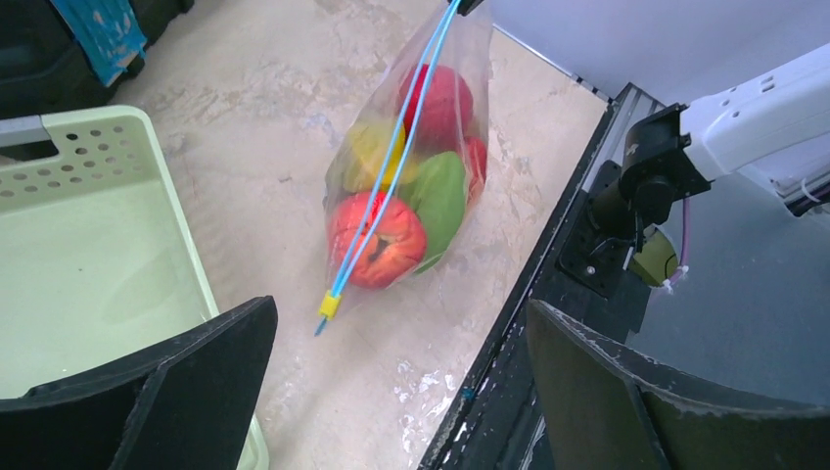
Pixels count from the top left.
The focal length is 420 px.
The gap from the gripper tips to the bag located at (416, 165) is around 0.158 meters.
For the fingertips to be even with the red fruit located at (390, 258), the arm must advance 0.088 meters.
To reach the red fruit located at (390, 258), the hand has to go left.
